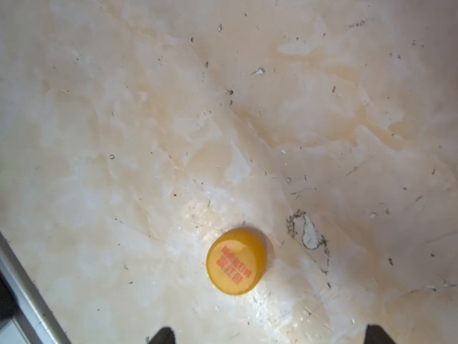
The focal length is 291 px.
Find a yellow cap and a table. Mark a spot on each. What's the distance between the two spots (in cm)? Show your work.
Yellow cap: at (237, 261), depth ≈ 14.4 cm
Table: at (414, 84), depth ≈ 14.0 cm
Difference across the image ≈ 11.8 cm
Depth difference = 14.4 - 14.0 = 0.4 cm
Distance = √(difference across the image² + depth difference²) = √(11.8² + 0.4²) = 11.8 cm
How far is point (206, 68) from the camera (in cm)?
15.9
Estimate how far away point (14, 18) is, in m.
0.18
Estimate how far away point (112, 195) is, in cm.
17.1
